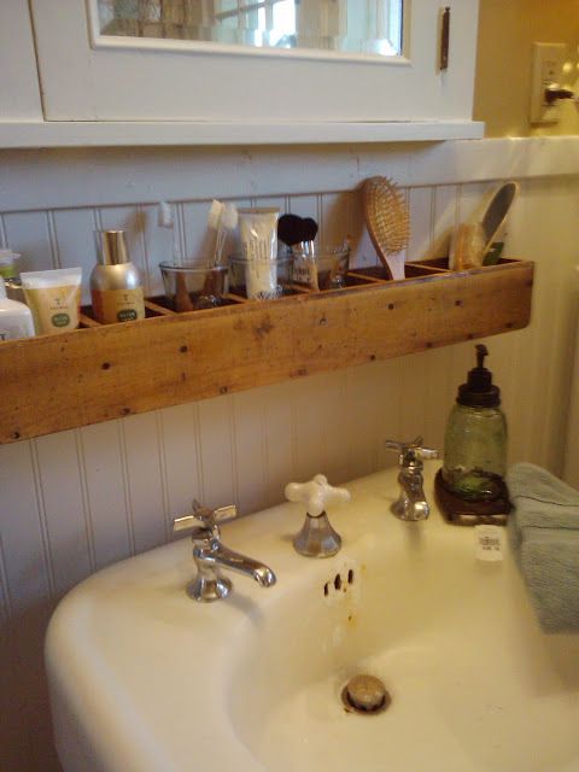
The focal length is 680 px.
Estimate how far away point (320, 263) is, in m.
0.80
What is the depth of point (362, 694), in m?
0.77
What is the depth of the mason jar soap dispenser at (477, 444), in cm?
88.9
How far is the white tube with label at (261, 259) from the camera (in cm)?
74.1
